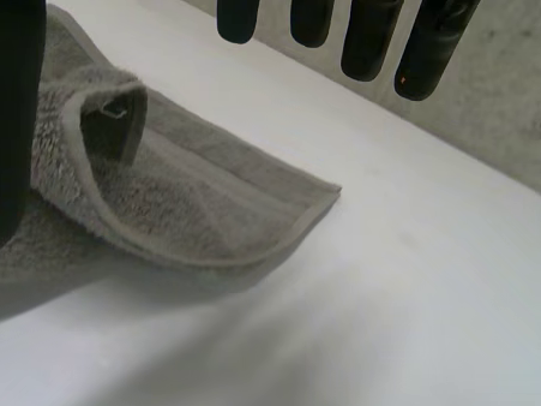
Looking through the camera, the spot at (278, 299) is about 28.0 cm away.
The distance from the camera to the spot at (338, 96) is 70.5 cm.
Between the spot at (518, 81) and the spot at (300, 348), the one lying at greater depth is the spot at (518, 81).
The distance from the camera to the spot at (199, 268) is 27.1 cm.
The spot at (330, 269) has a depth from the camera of 32.4 cm.
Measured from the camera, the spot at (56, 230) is 23.6 cm away.
